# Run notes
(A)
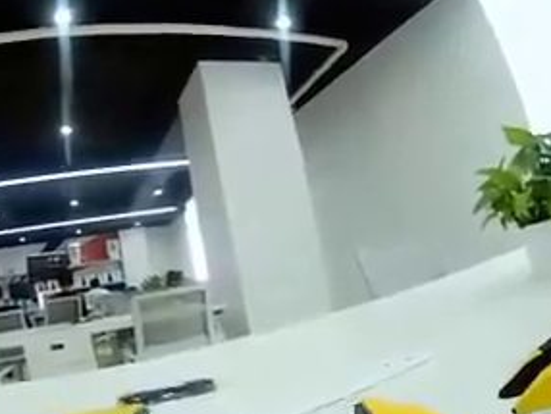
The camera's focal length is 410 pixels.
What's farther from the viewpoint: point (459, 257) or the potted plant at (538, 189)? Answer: Point (459, 257)
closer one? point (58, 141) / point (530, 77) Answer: Point (530, 77)
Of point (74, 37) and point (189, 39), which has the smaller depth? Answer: Point (74, 37)
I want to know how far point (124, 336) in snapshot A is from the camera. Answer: Around 6.7 feet
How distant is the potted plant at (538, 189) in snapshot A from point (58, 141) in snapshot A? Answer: Around 13.6 feet
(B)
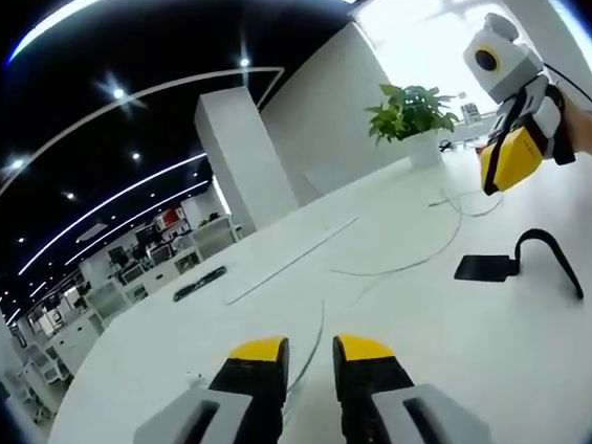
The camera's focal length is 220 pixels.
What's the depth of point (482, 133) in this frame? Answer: Around 4.4 feet
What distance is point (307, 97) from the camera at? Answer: Around 8.8 feet
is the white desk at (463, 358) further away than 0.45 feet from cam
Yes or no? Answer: No
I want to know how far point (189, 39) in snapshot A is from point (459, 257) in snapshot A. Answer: Around 8.2 feet
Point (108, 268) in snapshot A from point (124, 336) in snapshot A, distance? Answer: Around 8.8 feet
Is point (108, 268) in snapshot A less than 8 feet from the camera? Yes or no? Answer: No
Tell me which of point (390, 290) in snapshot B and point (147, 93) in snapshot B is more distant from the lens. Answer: Point (147, 93) in snapshot B
